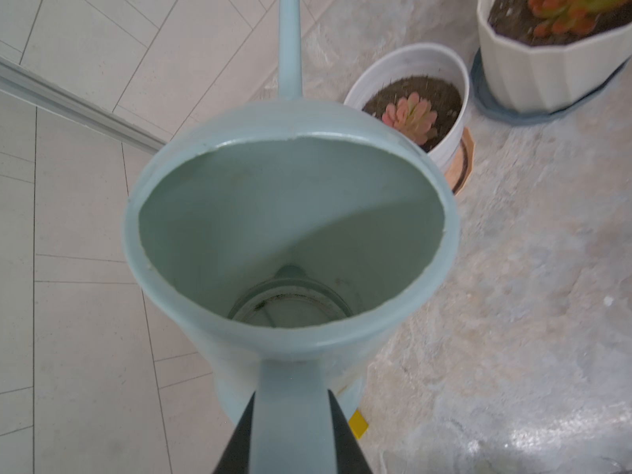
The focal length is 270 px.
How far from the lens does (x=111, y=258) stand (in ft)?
1.245

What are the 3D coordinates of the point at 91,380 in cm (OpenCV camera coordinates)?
(-26.8, 16.0, 28.8)

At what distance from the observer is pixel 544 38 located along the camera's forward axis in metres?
0.272

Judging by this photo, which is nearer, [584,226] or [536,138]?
[584,226]

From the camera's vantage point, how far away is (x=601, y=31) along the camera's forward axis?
25.1 cm

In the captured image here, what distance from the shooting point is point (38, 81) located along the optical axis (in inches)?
15.68

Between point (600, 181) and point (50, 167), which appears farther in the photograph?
point (50, 167)

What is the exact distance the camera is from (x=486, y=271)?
0.334 meters

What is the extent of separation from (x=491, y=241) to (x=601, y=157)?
125mm

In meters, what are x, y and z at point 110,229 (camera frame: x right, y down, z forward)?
(-0.333, -0.012, 0.403)

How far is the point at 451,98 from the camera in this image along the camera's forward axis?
302 mm

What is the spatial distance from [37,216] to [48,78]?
23.6 centimetres

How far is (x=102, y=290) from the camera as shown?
0.346m

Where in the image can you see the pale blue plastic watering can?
(288, 230)

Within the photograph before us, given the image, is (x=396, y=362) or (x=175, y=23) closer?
(x=396, y=362)

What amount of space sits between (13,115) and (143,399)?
432mm

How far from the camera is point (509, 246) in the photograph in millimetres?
329

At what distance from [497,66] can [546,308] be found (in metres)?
0.240
